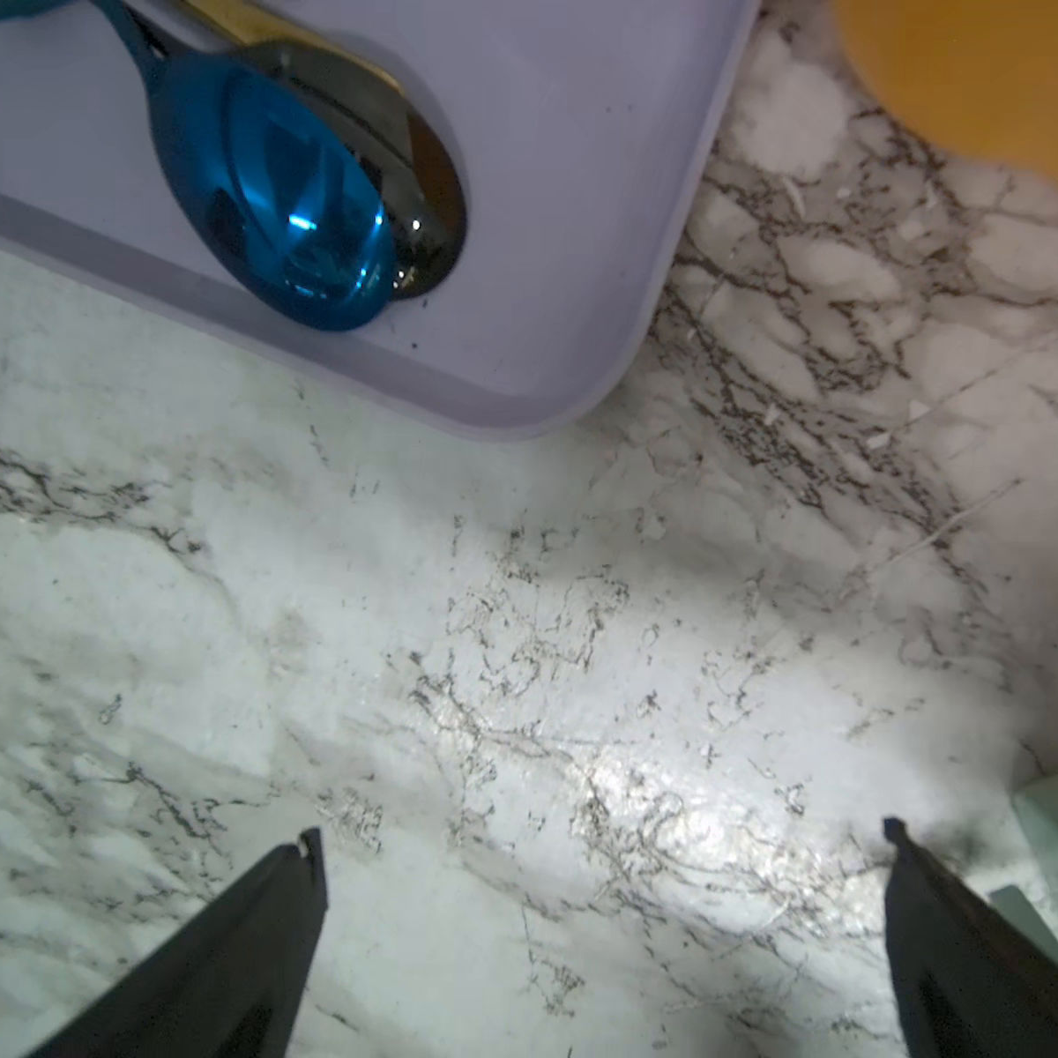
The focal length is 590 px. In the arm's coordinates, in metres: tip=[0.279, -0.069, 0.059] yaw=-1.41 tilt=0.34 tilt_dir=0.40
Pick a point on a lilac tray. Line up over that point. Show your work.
Lilac tray: at (546, 275)
Going straight down, the gripper lands at: (605, 720)
Error right in the image: about -0.013 m
Error up in the image: about 0.100 m
Image right, in the arm's axes = (cos(yaw), sin(yaw)) = (cos(-1.41), sin(-1.41)) = (0.160, -0.987)
Image up, in the arm's axes = (-sin(yaw), cos(yaw)) = (0.987, 0.160)
Move = error right * image right + error up * image up = -0.013 * (0.160, -0.987) + 0.100 * (0.987, 0.160) = (0.097, 0.029) m
Goal = tip + move = (0.279, -0.069) + (0.097, 0.029) = (0.376, -0.040) m
Length of the move = sqrt(0.097^2 + 0.029^2) = 0.101 m
Lined up already (within 0.02 m)? 0.101 >= 0.02, so no
